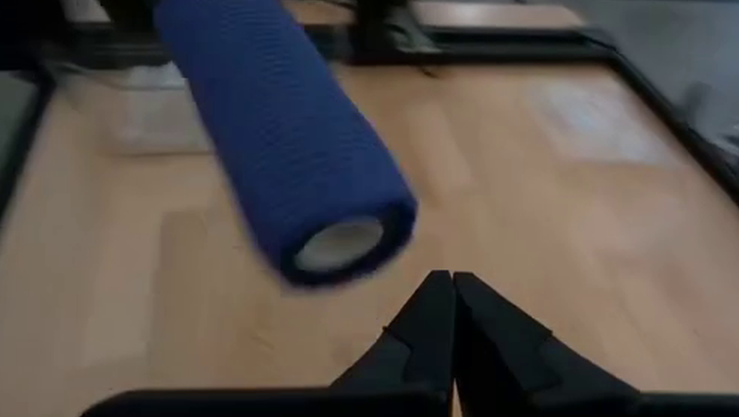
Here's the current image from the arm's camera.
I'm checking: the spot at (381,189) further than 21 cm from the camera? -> No
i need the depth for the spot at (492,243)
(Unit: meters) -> 0.449 m
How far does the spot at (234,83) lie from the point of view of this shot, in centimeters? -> 13.0 cm
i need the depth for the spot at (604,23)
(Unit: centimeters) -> 265.2 cm
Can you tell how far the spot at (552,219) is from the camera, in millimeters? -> 475 mm
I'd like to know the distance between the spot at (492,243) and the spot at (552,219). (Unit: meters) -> 0.076 m
